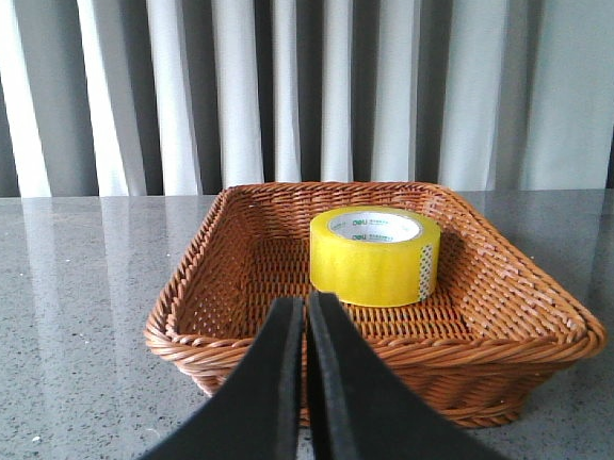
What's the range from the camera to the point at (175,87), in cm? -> 74.7
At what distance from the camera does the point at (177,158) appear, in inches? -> 30.8
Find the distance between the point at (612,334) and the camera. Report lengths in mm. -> 393
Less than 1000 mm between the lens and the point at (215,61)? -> yes
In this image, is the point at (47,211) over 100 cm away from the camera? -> no
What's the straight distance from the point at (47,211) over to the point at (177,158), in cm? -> 18.8
